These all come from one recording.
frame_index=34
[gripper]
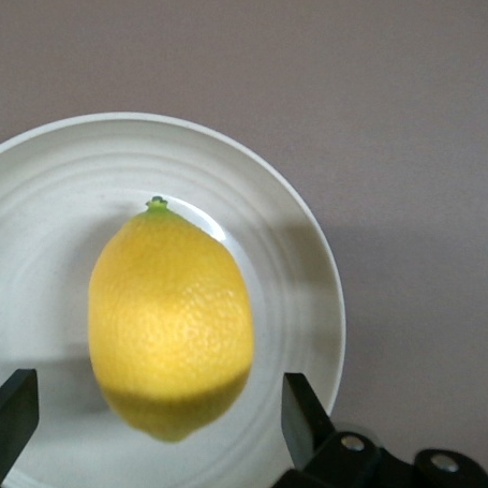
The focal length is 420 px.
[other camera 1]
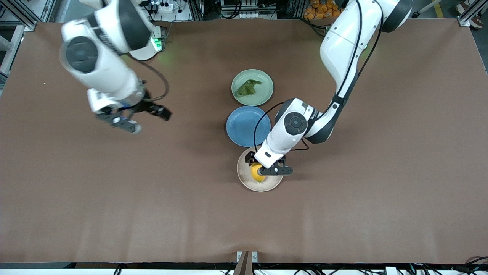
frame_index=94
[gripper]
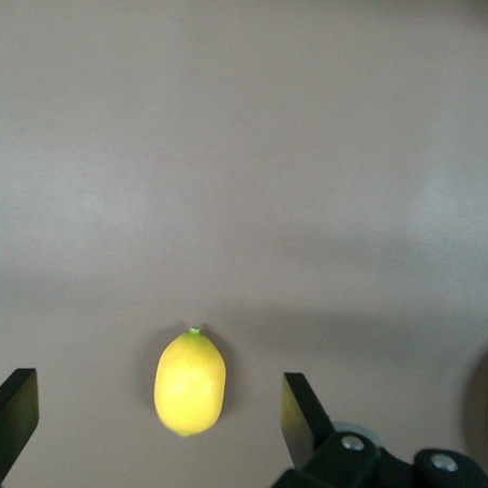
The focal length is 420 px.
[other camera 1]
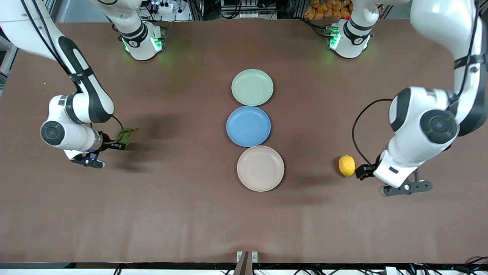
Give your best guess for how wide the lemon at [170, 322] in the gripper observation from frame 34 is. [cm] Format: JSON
{"answer_cm": 6.9}

